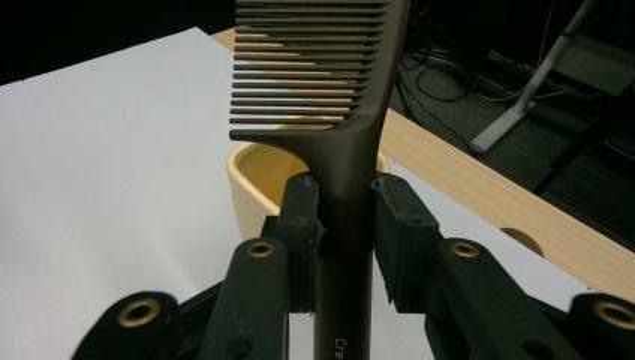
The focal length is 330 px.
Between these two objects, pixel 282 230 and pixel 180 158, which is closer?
pixel 282 230

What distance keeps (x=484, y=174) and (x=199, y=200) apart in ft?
1.044

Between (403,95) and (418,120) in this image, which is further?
(403,95)

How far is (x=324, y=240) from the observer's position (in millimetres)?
98

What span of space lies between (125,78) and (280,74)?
0.418 metres

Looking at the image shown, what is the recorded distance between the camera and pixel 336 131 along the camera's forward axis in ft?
0.312

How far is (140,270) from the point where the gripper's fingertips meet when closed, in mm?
222

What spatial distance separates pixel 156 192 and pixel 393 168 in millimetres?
240

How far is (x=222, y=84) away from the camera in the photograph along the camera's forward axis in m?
0.432

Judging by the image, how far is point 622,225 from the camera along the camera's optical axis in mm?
1143

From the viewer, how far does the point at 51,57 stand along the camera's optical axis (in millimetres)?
695

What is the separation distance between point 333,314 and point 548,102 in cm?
191.9

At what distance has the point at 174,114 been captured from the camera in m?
0.386

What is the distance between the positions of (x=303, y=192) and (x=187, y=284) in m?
0.208

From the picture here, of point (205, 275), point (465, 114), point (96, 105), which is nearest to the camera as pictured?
point (205, 275)

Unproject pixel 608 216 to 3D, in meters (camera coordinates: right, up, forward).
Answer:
(1.052, -0.134, 1.165)

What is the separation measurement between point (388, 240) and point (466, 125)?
1536mm

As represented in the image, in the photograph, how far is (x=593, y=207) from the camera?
3.893 feet

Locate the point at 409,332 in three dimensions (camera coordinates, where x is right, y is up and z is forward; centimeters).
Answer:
(6.9, -11.4, 24.2)

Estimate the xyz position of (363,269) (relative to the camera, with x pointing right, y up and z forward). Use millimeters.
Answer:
(14, -27, 99)

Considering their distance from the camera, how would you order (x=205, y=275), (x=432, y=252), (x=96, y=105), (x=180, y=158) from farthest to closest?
(x=96, y=105), (x=180, y=158), (x=205, y=275), (x=432, y=252)

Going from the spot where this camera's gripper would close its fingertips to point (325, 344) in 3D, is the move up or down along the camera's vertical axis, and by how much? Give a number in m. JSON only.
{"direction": "down", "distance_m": 0.047}

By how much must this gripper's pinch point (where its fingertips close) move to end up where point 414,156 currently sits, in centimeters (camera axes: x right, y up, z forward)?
(10.9, 3.4, 28.2)

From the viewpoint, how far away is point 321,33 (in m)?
0.096

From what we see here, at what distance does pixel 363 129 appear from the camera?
0.310 ft

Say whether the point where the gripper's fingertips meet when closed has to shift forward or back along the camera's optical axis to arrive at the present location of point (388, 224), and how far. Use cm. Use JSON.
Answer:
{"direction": "back", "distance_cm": 2.9}

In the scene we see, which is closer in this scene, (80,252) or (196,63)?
(80,252)
